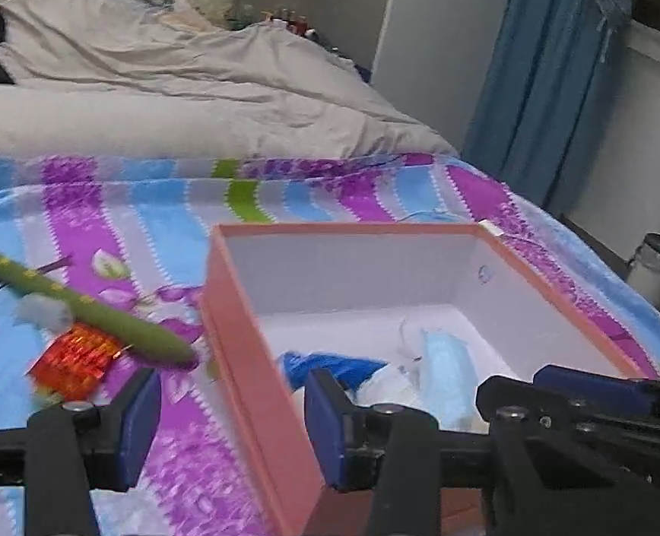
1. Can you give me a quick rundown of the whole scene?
An open pink box with a pale interior sits on a bed with a colorful striped and floral cover, with a few crumpled items inside it. To its left are a long green object and a shiny red-orange wrapped item. Behind are rumpled beige fabric and a blue curtain, with black and blue gripper parts in the foreground.
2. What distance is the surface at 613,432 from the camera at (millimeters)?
Approx. 159 millimeters
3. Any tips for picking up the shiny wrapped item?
Grip it lightly so the wrapper doesn't tear.
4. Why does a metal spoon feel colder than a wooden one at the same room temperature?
Metal conducts heat away from your hand faster than wood does.
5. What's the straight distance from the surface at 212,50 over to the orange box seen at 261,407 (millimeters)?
Approx. 981 millimeters
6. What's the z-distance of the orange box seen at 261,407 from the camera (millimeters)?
Approx. 418 millimeters
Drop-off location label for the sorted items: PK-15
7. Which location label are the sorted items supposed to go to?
PK-15
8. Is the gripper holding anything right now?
No, it doesn't appear to be holding anything.
